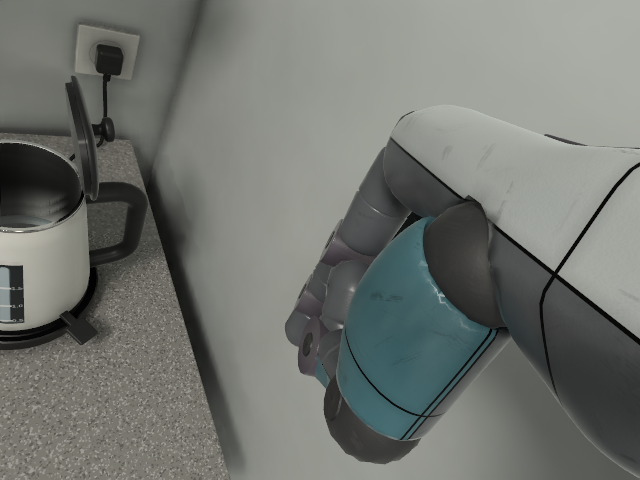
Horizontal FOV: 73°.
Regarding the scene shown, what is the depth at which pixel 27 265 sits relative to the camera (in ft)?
1.45

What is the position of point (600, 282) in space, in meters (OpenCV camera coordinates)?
(0.044, 0.007, 0.068)

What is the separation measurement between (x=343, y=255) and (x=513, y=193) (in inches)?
3.89

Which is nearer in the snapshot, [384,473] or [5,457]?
[384,473]

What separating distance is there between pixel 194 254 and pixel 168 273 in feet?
0.27

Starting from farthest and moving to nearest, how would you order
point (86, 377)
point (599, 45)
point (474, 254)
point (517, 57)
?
1. point (86, 377)
2. point (517, 57)
3. point (599, 45)
4. point (474, 254)

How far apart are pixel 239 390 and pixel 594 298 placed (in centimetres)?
65.6

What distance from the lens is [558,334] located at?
7.2 cm

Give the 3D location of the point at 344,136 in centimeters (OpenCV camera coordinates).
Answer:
(2.4, -10.2, 42.3)

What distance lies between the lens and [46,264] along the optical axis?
0.46 m

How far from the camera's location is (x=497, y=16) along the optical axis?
0.29 meters

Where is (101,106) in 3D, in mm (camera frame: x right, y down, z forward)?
(-378, -231, 743)

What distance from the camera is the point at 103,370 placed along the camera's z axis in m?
0.56

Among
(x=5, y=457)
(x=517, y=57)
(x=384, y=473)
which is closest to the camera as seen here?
(x=517, y=57)

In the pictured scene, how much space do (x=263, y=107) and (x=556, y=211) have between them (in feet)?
1.64

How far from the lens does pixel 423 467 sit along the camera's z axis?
1.231ft

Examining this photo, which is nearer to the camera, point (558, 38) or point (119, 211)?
point (558, 38)

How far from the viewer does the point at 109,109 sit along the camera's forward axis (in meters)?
0.75

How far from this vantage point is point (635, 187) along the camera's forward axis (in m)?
0.07

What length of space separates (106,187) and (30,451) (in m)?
0.31

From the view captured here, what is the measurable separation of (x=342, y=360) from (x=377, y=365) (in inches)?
0.59

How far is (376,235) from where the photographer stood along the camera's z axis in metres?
0.17

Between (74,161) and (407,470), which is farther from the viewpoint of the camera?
(74,161)
